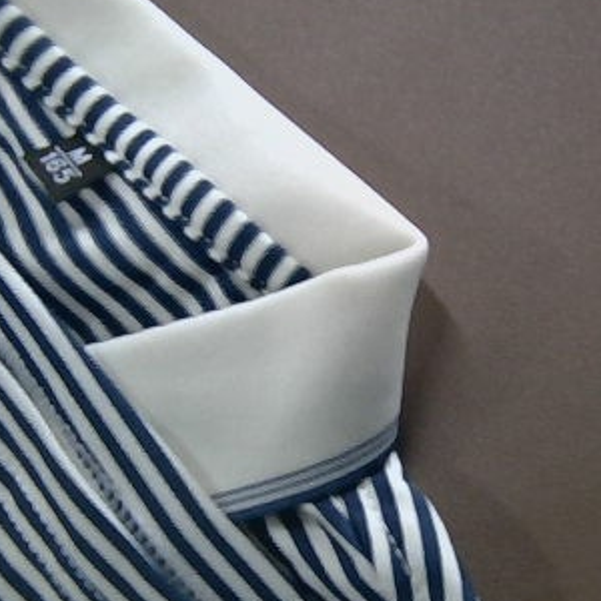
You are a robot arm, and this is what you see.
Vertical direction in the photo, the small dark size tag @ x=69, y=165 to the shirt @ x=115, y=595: down.
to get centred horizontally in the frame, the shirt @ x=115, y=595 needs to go right.
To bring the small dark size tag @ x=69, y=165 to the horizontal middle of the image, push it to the right.
